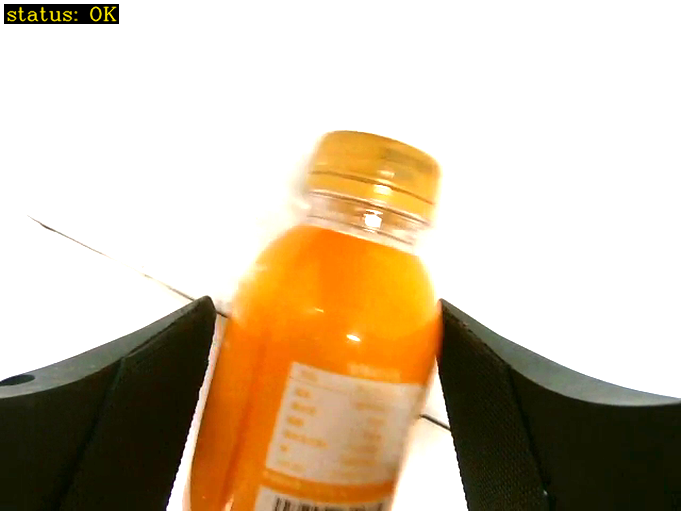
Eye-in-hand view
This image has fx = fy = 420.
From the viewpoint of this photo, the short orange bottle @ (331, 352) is 100mm away.
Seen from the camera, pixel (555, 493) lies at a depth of 69mm.
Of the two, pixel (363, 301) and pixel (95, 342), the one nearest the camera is pixel (363, 301).
